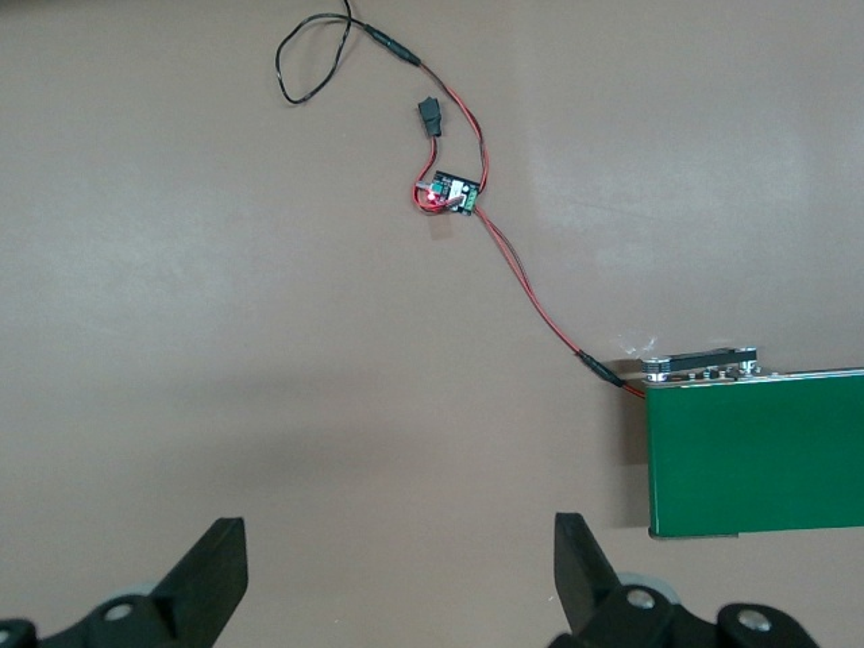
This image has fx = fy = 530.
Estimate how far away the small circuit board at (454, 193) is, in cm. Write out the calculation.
Physical size: about 5.0 cm
Opposite edges: (430, 185), (474, 200)
Size in pixels = sqrt((474 - 430)^2 + (200 - 185)^2) = 46 px
Depth = focal length * physical size / size in pixels = 530 * 5.0 / 46 = 57.6 cm
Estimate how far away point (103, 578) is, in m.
0.619
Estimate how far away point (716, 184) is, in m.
0.547
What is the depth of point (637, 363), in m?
0.567
